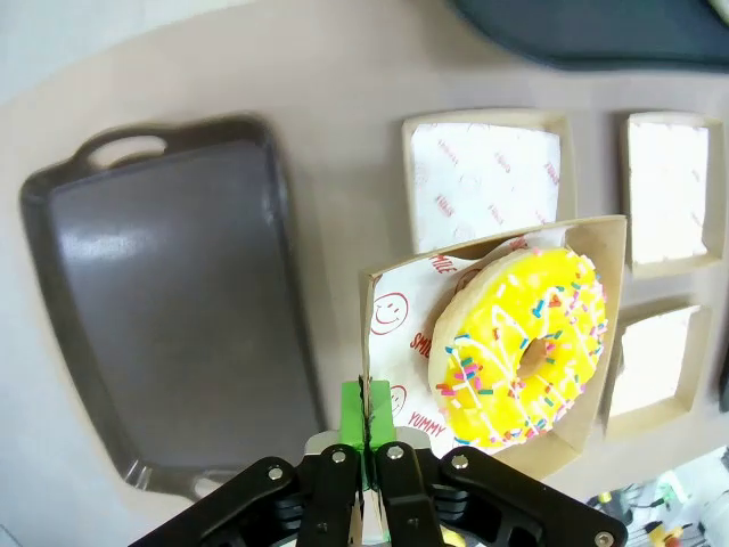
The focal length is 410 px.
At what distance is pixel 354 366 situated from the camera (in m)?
0.373

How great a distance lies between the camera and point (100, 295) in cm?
35.7

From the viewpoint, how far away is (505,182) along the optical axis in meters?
0.318

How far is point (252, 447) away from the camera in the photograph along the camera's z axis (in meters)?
0.405

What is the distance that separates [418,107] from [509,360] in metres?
0.226

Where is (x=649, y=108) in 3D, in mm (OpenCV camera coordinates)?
(265, -157, 293)

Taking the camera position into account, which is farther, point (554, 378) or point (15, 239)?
point (15, 239)

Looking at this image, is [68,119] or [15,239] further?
[15,239]

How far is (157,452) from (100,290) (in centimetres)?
20.6

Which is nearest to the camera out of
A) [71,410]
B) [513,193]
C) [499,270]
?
[499,270]

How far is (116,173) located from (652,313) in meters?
0.541

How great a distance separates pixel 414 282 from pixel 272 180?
211 millimetres

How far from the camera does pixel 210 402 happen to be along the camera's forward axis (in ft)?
1.274

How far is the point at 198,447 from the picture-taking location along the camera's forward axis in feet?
1.341

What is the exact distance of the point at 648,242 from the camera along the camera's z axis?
0.329 m

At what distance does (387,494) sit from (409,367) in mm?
79

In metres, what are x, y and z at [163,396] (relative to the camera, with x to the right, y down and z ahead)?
(-0.211, 0.123, 0.389)

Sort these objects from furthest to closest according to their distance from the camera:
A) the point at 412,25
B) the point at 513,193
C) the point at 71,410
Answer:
the point at 71,410 → the point at 513,193 → the point at 412,25

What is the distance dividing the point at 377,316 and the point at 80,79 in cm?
37.5

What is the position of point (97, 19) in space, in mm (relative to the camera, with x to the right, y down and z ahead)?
(-255, -248, 278)

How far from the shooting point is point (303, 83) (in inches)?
11.84

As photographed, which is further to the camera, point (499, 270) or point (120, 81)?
point (120, 81)

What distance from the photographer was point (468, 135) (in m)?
0.308
